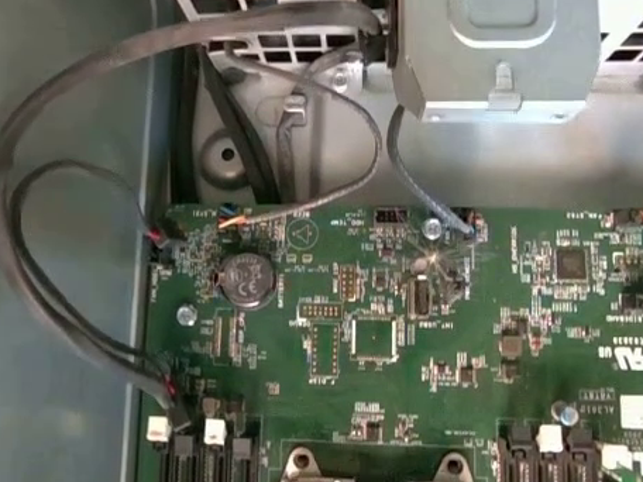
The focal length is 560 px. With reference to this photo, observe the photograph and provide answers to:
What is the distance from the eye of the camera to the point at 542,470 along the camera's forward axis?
19.7 cm

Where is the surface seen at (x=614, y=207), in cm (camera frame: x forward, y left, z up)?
(22.8, -11.9, 1.3)

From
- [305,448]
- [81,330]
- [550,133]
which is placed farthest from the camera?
[550,133]

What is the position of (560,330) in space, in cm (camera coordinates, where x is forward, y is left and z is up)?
(20.9, -8.9, -3.3)

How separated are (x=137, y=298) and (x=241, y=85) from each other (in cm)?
10.4

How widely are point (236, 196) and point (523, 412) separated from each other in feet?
0.465

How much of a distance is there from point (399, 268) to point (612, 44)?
0.118 meters

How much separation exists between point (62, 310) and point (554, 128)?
19.9 cm

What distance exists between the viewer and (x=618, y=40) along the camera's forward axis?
0.690 ft

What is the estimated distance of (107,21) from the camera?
0.187 metres

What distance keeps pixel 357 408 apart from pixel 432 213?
0.258 ft

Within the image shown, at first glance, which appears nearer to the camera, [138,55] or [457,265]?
[138,55]

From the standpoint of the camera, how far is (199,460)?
0.672 ft

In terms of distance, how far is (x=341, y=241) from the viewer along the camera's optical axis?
0.218 metres

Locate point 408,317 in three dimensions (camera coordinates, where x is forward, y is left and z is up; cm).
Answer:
(21.3, -3.3, -2.9)

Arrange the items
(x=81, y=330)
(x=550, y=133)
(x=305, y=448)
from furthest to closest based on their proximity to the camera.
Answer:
(x=550, y=133) > (x=305, y=448) > (x=81, y=330)

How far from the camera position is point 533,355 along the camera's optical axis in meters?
0.208

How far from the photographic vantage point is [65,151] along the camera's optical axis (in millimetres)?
160

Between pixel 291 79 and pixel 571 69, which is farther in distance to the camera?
pixel 291 79

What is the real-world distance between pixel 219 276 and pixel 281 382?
4.6 centimetres

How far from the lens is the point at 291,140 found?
24.4 centimetres

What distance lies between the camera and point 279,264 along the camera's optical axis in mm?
219

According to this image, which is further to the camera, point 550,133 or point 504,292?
point 550,133
